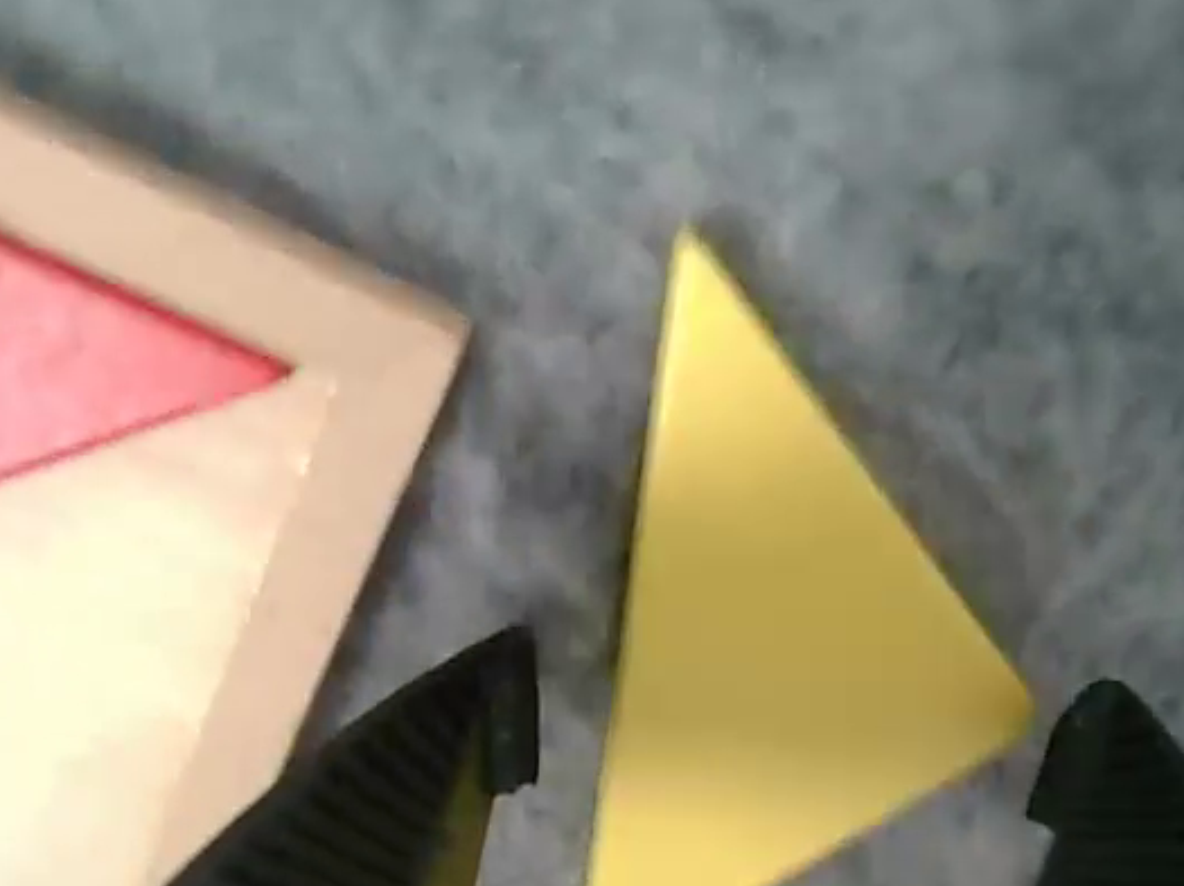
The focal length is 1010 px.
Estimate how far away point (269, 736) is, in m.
0.111
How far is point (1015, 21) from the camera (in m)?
0.096
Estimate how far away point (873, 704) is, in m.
0.110
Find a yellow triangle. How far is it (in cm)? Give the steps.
Pixel: (774, 639)
Opposite edges: (622, 610), (1009, 661)
Size in the image = √((1009 − 622)² + (661 − 610)²) = 390 px
Actual size ≈ 4.2 cm
Depth = focal length × actual size / size in the image = 1010 × 4.2 / 390 = 10.9 cm
